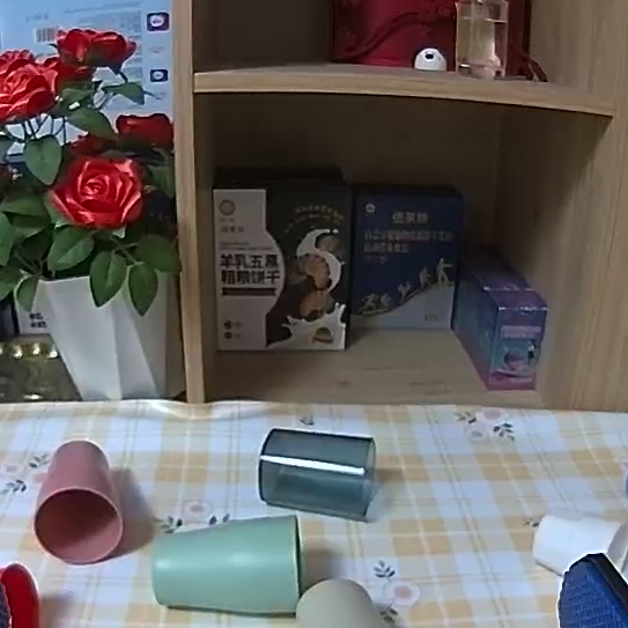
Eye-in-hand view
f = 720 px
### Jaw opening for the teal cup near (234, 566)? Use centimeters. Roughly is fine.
about 6 centimetres

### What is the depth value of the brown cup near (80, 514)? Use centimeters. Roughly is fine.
about 59 centimetres

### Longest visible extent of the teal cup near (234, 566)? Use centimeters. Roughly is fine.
about 11 centimetres

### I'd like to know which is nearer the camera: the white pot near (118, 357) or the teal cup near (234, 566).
the teal cup

